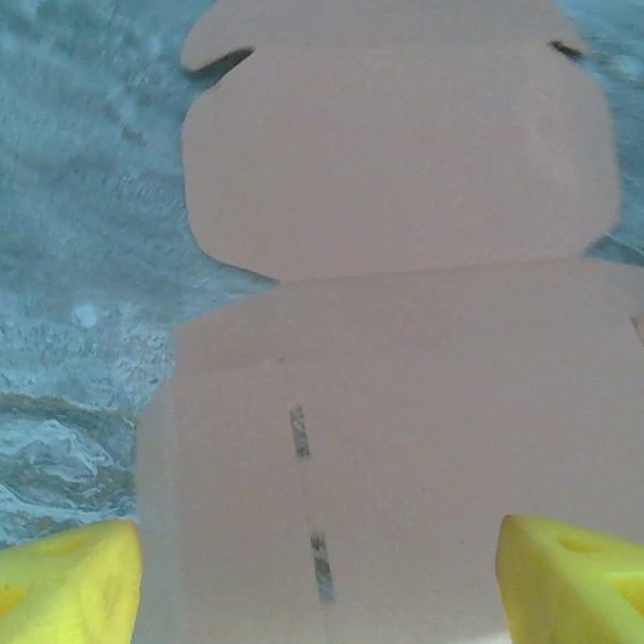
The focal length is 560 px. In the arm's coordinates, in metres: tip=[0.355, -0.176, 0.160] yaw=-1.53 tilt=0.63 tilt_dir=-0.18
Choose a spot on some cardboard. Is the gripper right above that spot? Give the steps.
Cardboard: at (242, 22)
Where the gripper would land: (261, 480)
Error right in the picture ≈ -0.012 m
Error up in the picture ≈ 0.209 m
Picture right, in the arm's axes = (cos(yaw), sin(yaw)) = (cos(-1.53), sin(-1.53)) = (0.041, -0.999)
Picture up, in the arm's axes = (-sin(yaw), cos(yaw)) = (0.999, 0.041)
Move = error right × picture right + error up × picture up = -0.012 × (0.041, -0.999) + 0.209 × (0.999, 0.041) = (0.208, 0.021) m
New position = tip + move = (0.355, -0.176) + (0.208, 0.021) = (0.563, -0.155) m
Distance to move = √(0.208² + 0.021²) = 0.209 m
Lined up (within 0.02 m)? 0.209 ≥ 0.02, so no
